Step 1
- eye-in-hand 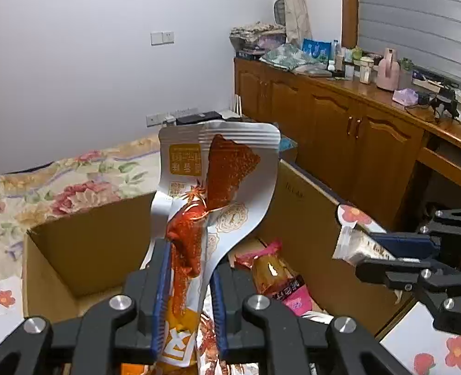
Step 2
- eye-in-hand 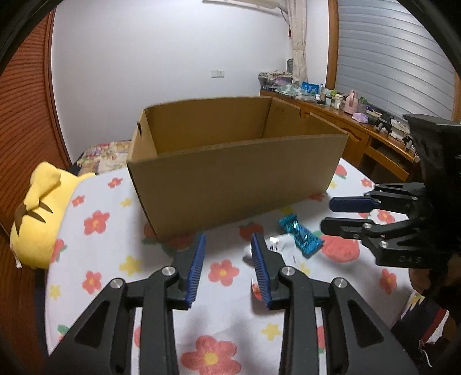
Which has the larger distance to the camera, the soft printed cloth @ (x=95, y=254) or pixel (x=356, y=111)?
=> pixel (x=356, y=111)
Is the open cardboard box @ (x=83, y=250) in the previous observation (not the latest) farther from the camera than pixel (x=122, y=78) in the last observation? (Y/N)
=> N
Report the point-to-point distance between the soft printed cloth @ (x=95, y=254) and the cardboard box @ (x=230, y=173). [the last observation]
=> 0.22 metres
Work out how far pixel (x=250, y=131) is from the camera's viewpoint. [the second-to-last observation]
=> 0.11 metres
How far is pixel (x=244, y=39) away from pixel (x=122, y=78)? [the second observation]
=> 1.47 metres
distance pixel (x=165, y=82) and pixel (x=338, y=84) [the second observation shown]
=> 1.89 metres
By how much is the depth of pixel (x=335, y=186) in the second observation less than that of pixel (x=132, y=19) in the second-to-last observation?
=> 1.22 metres
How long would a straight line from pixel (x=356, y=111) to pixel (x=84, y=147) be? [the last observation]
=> 2.92 metres
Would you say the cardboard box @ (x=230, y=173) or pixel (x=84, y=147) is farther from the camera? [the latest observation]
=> pixel (x=84, y=147)
